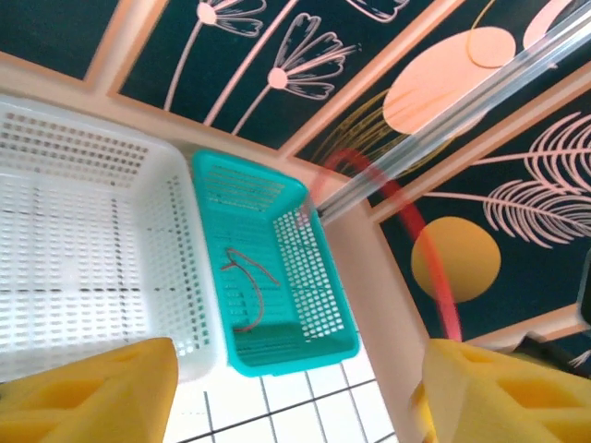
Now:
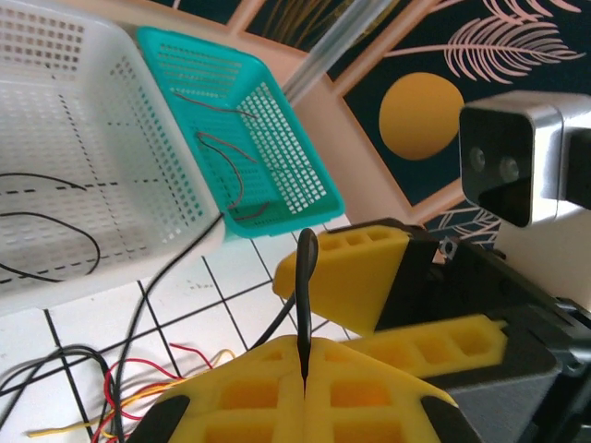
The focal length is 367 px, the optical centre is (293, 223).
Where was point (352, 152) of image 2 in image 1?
[381, 279]
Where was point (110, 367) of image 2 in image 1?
out of view
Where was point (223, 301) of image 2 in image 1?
[212, 433]
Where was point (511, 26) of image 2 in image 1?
[552, 193]
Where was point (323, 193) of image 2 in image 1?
[341, 327]
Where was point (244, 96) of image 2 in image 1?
[281, 214]
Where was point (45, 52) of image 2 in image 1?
[111, 165]
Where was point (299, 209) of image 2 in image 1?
[314, 336]
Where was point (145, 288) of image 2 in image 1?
hidden
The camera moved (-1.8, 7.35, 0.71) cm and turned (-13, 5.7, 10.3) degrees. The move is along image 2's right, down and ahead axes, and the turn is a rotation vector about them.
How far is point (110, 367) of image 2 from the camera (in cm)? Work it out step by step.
Match in image 1: out of view, so can't triangulate
Depth ~ 37.2 cm
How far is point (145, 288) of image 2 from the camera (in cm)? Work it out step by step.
Match in image 1: hidden, so can't triangulate
Depth ~ 44.1 cm
